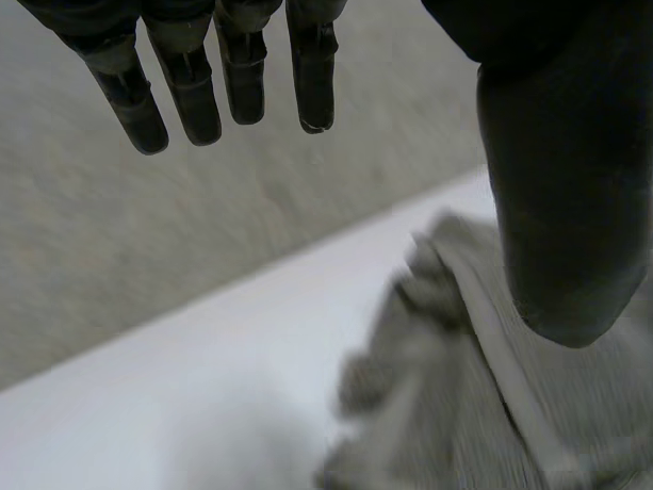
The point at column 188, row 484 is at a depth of 0.34 m.
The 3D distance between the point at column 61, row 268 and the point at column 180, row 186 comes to 0.18 m.
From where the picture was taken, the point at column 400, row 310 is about 0.40 m away.
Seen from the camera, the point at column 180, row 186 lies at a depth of 0.58 m.
